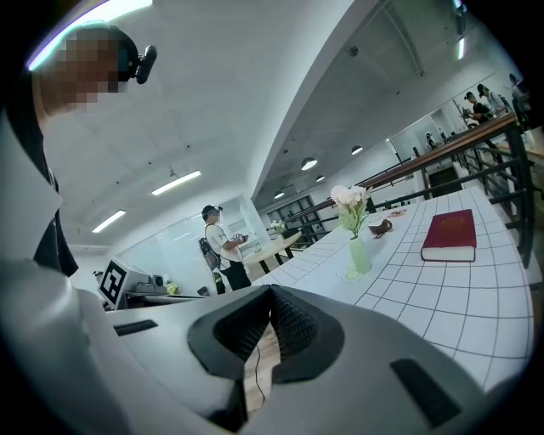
camera range to the spot at pixel column 304, row 180 ... 5.58 meters
sensor-to-spot at pixel column 288, row 155 distance ... 4.24 meters
viewer distance to the spot at pixel column 320, row 195 ... 5.59 meters
the spot at pixel column 195, row 234–the spot at pixel column 240, row 181 distance ... 2.12 meters
depth at the spot at pixel column 240, row 181 ... 3.92 meters
how much farther the spot at pixel column 195, row 234 is than the spot at pixel column 205, row 141 ... 0.88 meters
